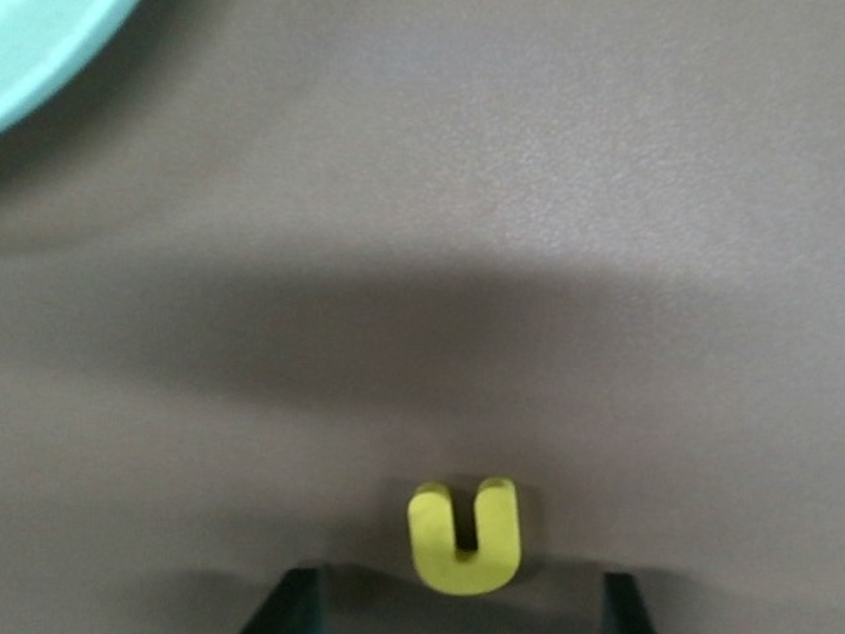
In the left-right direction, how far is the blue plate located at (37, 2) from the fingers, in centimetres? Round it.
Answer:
8 centimetres to the left
